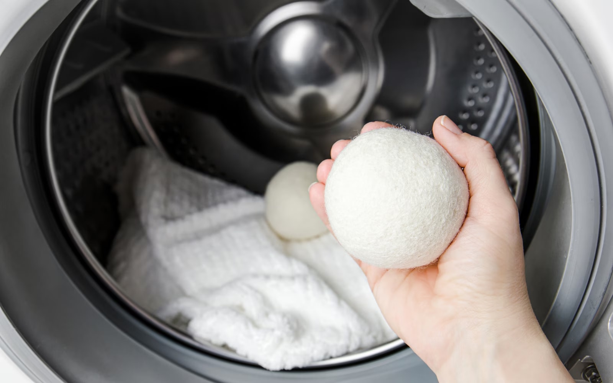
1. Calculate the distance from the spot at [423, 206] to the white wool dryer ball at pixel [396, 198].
about 0.016 m
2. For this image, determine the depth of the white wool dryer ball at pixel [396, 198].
about 0.341 m
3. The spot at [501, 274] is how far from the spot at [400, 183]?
about 0.081 m
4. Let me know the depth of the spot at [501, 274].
about 0.354 m
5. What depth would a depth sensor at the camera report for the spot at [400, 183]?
about 0.341 m
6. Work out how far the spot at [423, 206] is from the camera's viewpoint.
about 0.342 m
